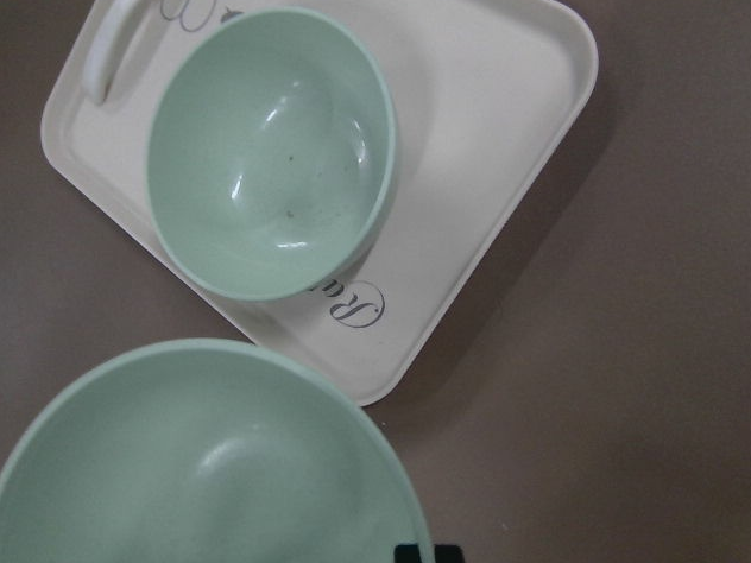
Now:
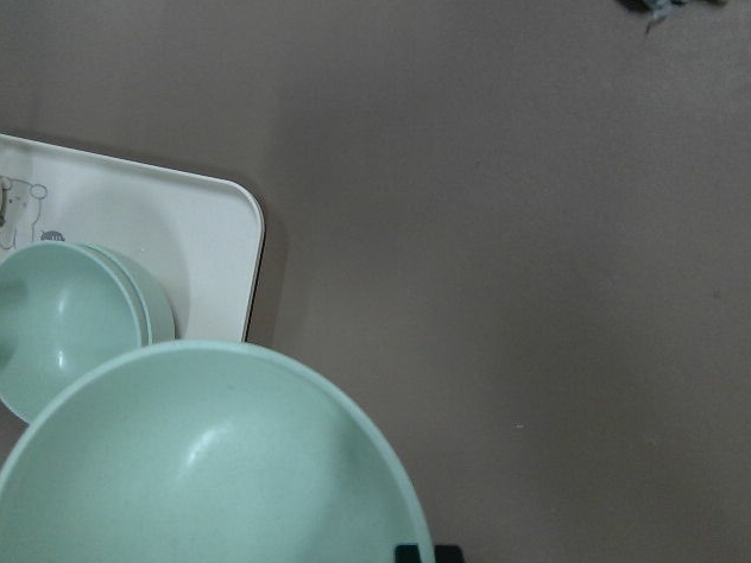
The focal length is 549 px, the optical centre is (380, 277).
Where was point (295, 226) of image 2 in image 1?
[638, 114]
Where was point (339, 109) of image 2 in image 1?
out of view
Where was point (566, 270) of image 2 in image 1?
out of view
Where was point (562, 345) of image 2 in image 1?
out of view
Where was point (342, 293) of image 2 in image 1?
[679, 243]
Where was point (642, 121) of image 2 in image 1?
out of view
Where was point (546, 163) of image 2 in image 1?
out of view
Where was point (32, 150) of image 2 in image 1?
out of view
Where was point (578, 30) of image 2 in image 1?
out of view
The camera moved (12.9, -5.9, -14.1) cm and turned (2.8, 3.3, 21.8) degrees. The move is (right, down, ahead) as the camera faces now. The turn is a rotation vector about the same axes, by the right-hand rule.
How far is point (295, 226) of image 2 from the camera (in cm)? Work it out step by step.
In image 1: (638, 114)
Lens distortion: small
Without the rotation = (638, 114) rotated by (-2.8, -3.3, -21.8) degrees = (527, 71)
Parallax in x = 527 − 295 = 232 px
Pixels from centre = 527 − 380 = 147 px
Depth = (focal length × move right − pixels from centre × move ahead) / parallax = (549 × 12.9 − 147 × (-14.1)) / 232 = (7082.1 − (-2072.7)) / 232 = 9154.8 / 232 = 39.5 cm
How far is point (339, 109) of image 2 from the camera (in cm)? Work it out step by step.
In image 1: out of view, so can't triangulate
Depth ≈ 38.0 cm
